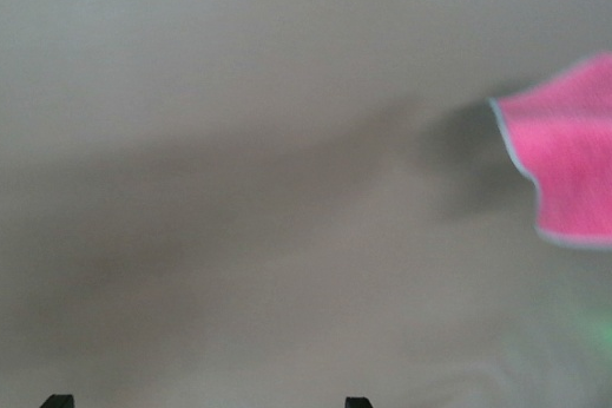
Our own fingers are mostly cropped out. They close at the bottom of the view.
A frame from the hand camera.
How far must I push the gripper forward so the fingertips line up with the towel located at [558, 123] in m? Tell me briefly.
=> Close to 0.276 metres.
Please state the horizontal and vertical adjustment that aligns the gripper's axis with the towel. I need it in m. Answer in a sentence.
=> Go 0.309 metres right and 0.143 metres up.
